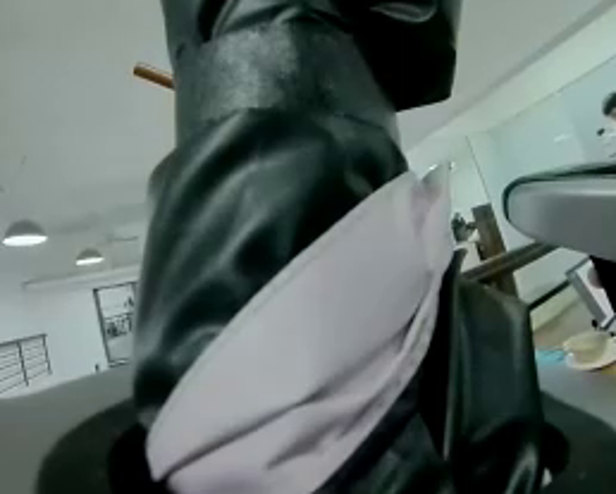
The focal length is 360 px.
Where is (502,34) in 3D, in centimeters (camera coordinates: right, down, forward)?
(157.3, -165.2, 230.4)

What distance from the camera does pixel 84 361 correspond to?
20.838 ft

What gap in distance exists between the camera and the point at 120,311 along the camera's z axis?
6693mm

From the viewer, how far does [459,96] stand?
2946 mm

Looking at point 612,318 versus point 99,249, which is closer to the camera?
point 612,318

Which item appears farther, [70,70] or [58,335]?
[58,335]

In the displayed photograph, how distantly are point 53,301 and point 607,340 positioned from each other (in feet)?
25.991

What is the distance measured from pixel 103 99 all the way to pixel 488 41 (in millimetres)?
3977

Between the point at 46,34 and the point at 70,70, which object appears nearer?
the point at 46,34

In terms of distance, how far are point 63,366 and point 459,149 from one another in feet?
25.399

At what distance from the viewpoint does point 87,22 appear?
97.01 inches

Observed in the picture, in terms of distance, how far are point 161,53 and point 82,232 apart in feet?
13.751

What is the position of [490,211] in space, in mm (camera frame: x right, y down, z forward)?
(1724, -291, 3162)

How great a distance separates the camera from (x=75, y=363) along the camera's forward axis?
6197mm

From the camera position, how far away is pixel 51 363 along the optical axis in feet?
19.618

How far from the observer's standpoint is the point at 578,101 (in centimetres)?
328.7

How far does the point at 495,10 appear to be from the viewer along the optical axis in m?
2.239
